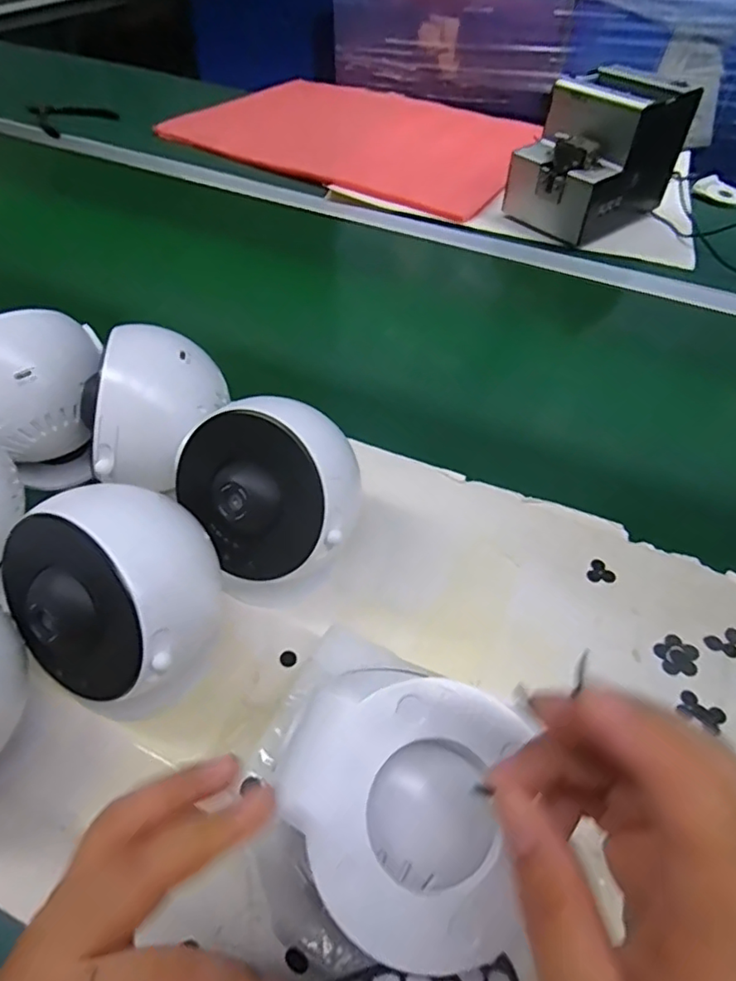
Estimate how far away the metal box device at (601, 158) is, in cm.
72.9
